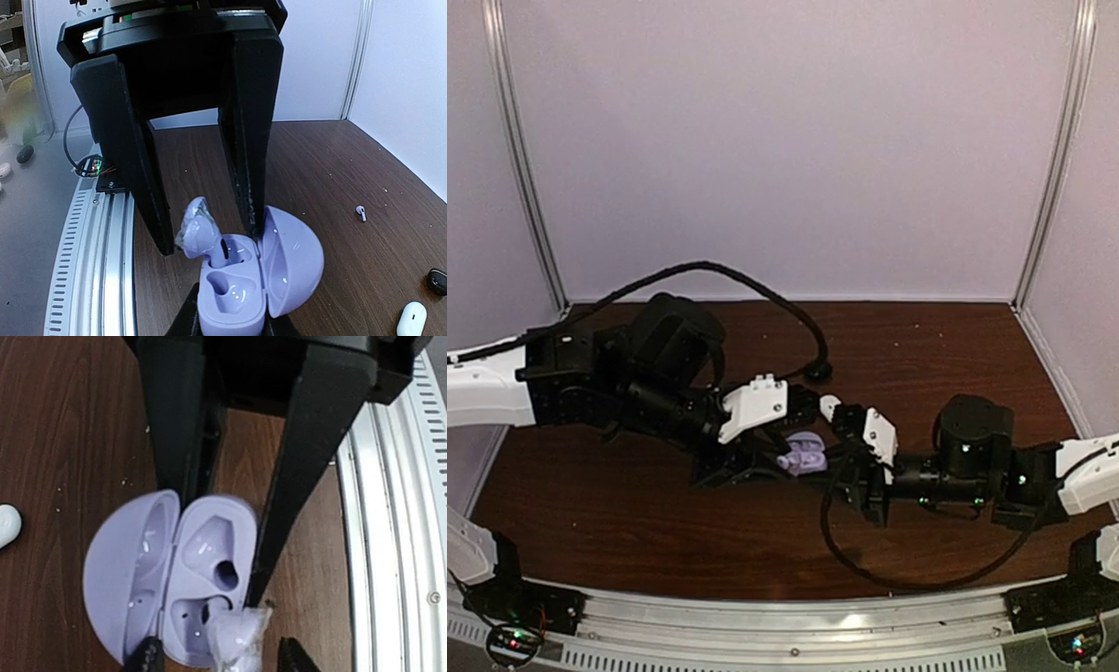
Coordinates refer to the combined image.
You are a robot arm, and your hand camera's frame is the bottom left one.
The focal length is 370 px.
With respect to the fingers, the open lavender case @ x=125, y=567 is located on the left.
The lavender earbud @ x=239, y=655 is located 2.3 cm from the end effector's fingertips.
